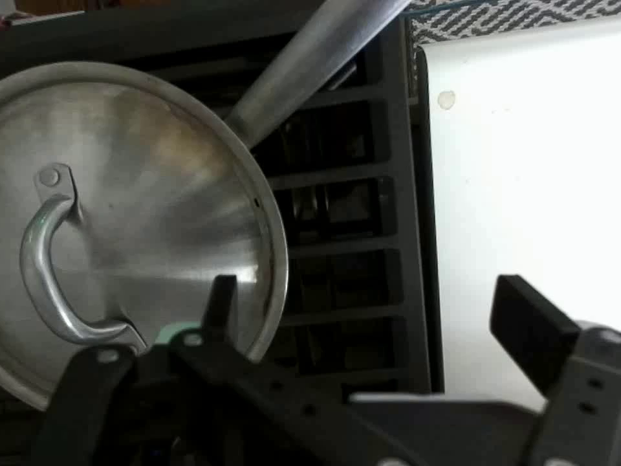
The white counter at [539, 162] nearer to the lens than point [255, 188]? Write 1 for yes and 0 for no.

0

Point [8, 254] nearer to the lens than point [359, 356]? Write 1 for yes and 0 for no.

1

Point [524, 184] nearer to the lens than point [58, 81]? Write 1 for yes and 0 for no.

0

Point [280, 271] nearer to the lens than point [503, 121]? Write 1 for yes and 0 for no.

1

Estimate how far point [280, 271] lies from the white counter at [539, 162] in the physical scene. Use millimetres. Tell me briefly.

Somewhere around 233 millimeters.

Checking: how far is point [503, 121] from point [524, 184] (millimetres)? Tell me briefly.

Roughly 50 millimeters in a straight line.

Please give distance of point [255, 188] from point [58, 81]. Use millimetres. Tell me briefly.

Around 106 millimeters, point to point.

